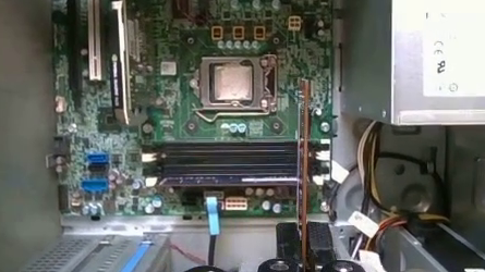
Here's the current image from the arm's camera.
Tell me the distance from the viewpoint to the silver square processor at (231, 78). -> 14.8 in
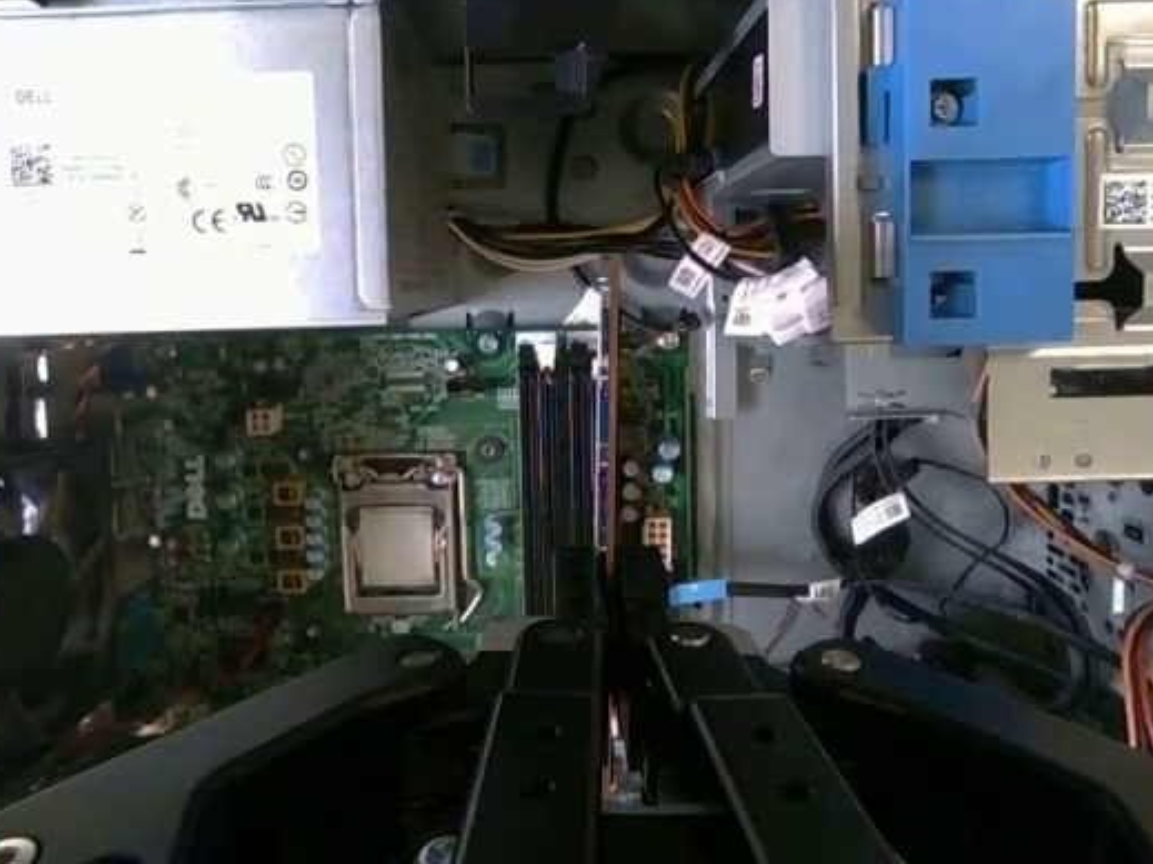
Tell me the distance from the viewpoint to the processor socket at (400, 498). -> 14.0 in
